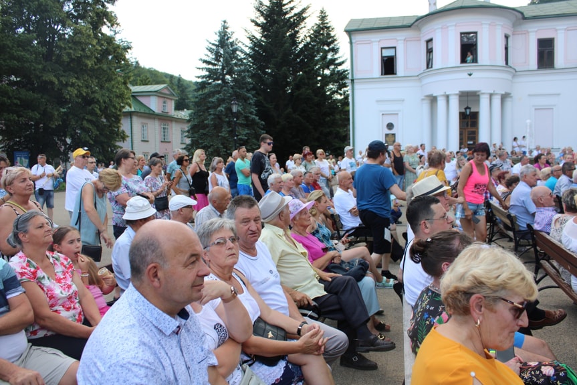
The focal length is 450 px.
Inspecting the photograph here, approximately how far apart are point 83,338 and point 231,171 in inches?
376

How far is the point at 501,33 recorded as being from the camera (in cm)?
3084

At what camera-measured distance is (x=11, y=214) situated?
14.6 feet

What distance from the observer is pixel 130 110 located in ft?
159

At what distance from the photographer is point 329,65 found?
144 feet

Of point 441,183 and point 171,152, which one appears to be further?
point 171,152

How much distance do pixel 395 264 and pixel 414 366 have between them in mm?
5754

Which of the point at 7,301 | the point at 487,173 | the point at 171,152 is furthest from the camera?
the point at 171,152

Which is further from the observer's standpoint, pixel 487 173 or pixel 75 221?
pixel 487 173

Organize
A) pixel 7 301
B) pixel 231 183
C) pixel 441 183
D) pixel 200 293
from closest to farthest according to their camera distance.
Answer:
pixel 200 293 < pixel 7 301 < pixel 441 183 < pixel 231 183

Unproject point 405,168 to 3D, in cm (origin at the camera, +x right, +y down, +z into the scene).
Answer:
(388, -80, 1491)

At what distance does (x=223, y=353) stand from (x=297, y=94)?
3403 cm

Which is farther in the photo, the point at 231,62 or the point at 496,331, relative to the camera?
the point at 231,62

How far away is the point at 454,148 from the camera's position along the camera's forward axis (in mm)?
30438

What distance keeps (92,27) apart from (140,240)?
36840mm

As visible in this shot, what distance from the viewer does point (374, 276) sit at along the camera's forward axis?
6148 millimetres

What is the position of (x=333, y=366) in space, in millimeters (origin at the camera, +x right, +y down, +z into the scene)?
(422, 1639, 4234)

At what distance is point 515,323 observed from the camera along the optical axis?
2.00m

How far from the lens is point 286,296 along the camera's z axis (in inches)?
149

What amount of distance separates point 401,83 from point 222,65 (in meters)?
13.4

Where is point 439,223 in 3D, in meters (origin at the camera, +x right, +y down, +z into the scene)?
(1.28, 0.27, 3.79)

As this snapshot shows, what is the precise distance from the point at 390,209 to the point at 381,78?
29.0 metres

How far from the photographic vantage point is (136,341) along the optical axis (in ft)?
5.41
